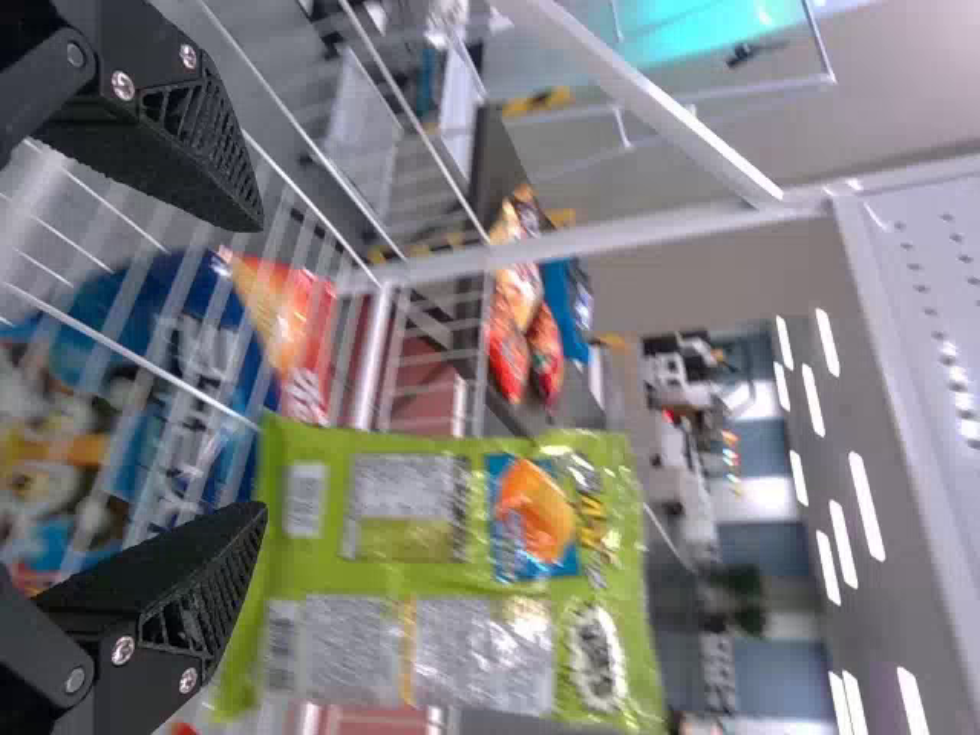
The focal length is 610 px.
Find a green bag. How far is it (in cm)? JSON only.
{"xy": [464, 573], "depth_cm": 31.0}
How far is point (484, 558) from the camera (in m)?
0.315
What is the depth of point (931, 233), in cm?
35.6
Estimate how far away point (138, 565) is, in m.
0.126
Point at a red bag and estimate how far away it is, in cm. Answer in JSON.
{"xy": [542, 336], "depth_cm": 141.5}
